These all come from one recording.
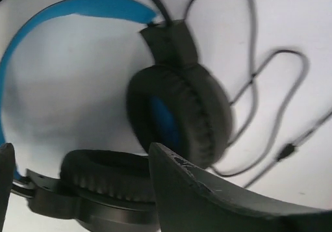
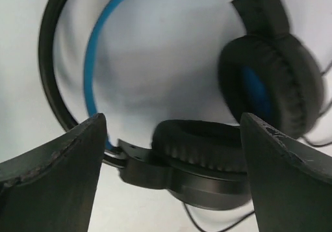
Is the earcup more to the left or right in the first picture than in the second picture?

left

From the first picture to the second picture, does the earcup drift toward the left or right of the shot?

right

